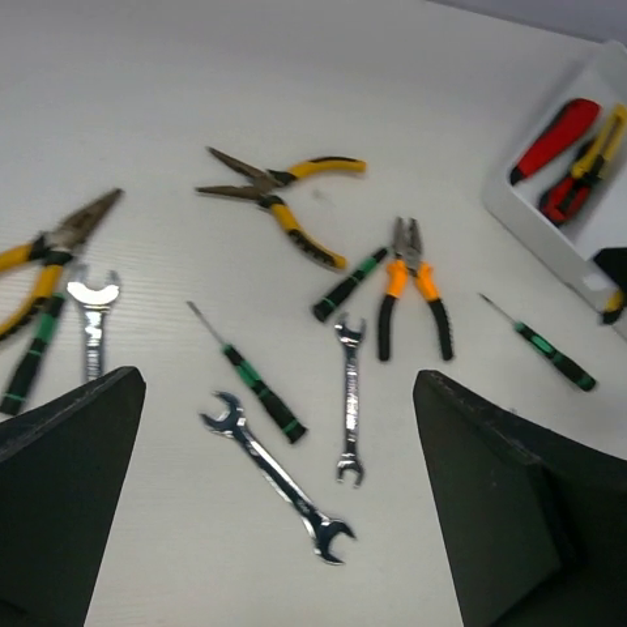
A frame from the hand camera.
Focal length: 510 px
If horizontal pixel positions are counted from the image's right edge, is the thin screwdriver @ (x=574, y=372)'s value smaller or larger than the gripper's?
(A) smaller
(B) larger
(A)
Which side of the thin screwdriver @ (x=574, y=372), left or right in the image, would need padding to protect it from a sideways knock against the short screwdriver @ (x=281, y=414)?
(A) left
(B) right
(A)
